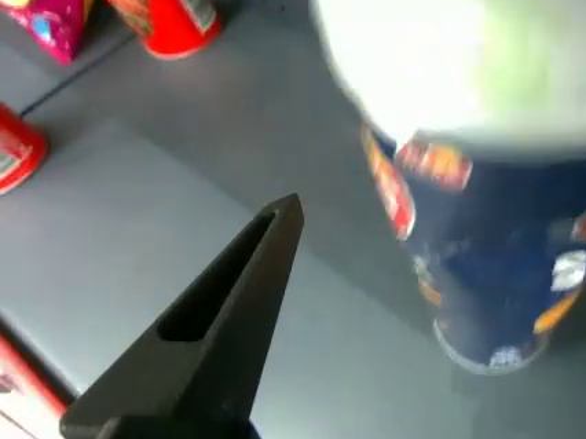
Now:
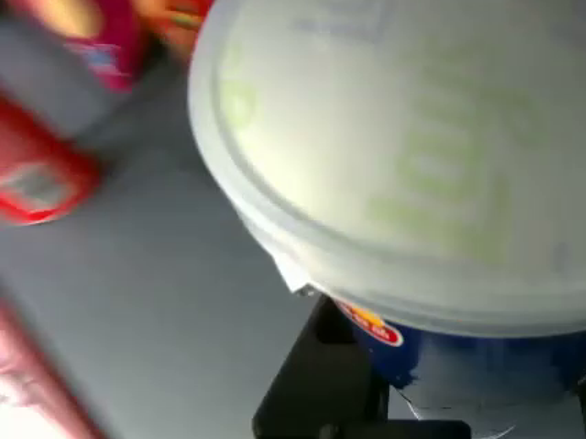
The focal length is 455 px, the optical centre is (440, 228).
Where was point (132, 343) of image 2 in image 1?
[96, 308]
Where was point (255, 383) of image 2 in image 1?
hidden
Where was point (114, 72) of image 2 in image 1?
[54, 43]
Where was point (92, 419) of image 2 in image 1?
[59, 382]
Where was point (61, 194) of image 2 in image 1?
[12, 166]
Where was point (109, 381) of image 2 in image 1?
[74, 346]
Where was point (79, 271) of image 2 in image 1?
[33, 243]
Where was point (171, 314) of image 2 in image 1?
[134, 279]
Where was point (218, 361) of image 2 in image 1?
hidden
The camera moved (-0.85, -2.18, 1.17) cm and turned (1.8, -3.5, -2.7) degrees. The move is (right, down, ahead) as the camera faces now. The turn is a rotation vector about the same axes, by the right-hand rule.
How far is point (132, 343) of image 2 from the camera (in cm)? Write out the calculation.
In image 1: (96, 308)
Lens distortion: small
Corrected for the turn = (96, 308) rotated by (-1.8, 3.5, 2.7) degrees = (133, 304)
Parallax in y = 304 - 343 = -39 px
Pixels from centre = 304 - 228 = 76 px
Depth = (focal length * move down - pixels from centre * move ahead) / parallax = (455 * (-2.18) - 76 * 1.17) / (-39) = (-991.9 - 88.92) / (-39) = -1080.82 / (-39) = 27.7 cm
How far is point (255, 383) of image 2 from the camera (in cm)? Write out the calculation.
In image 1: hidden, so can't triangulate
Depth: about 26.0 cm
